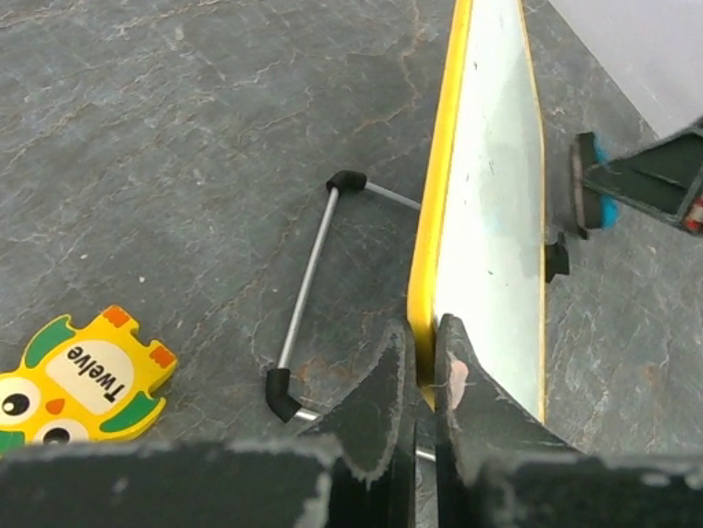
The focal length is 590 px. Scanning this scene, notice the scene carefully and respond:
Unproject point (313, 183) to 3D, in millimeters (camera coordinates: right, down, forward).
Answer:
(-21, -48, 358)

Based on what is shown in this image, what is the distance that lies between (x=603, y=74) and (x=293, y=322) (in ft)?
1.508

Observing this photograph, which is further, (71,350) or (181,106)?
(181,106)

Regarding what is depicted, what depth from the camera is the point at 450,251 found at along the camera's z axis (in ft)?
0.513

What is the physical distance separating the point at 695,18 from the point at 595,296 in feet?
1.111

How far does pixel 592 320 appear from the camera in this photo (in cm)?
40.4

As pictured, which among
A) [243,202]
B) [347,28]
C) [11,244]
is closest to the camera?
[11,244]

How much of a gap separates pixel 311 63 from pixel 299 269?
0.158 metres

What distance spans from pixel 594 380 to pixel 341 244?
0.191 m

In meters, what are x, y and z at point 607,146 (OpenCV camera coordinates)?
(0.238, -0.110, 0.522)

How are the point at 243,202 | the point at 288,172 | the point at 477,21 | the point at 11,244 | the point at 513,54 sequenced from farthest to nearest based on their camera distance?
the point at 288,172 > the point at 243,202 > the point at 513,54 > the point at 11,244 > the point at 477,21

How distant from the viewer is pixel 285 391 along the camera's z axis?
0.289 metres

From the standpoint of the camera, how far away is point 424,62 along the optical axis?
459 millimetres

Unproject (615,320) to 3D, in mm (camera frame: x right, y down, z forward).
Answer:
(195, 42, 414)

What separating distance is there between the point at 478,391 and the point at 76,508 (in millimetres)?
71

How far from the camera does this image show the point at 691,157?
0.364 m

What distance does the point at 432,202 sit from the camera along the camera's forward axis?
0.156m

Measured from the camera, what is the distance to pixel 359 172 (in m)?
0.377

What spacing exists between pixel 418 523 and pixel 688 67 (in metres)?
0.632

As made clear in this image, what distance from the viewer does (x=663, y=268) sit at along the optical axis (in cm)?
47.0

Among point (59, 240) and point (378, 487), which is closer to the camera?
point (378, 487)

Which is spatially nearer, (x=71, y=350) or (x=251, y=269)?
(x=71, y=350)

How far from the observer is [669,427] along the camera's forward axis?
15.20 inches
